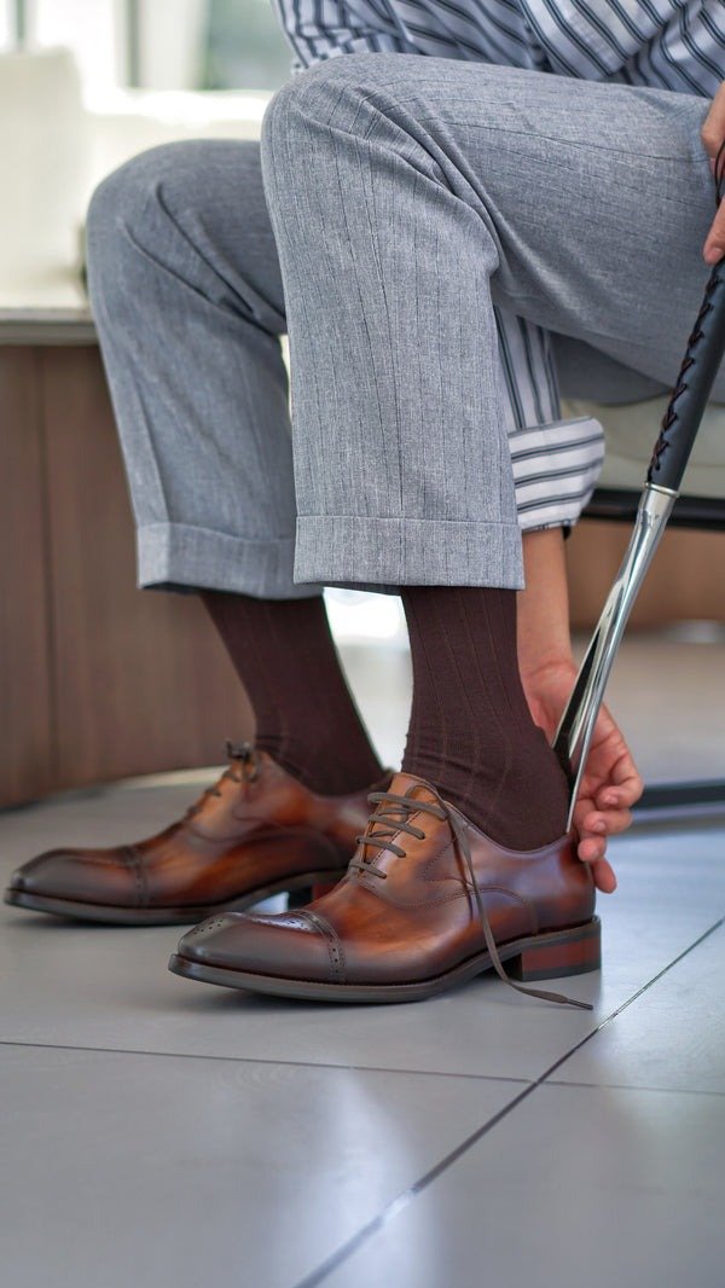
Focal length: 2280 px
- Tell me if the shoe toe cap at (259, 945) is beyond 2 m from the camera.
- no
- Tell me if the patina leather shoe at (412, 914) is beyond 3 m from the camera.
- no
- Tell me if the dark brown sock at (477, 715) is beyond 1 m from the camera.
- yes
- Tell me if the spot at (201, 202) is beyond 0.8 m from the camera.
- yes
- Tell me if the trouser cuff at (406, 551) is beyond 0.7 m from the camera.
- yes
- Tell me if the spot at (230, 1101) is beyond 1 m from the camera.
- yes
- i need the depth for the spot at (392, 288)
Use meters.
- 1.54 m
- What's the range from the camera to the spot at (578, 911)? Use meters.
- 1.61 m
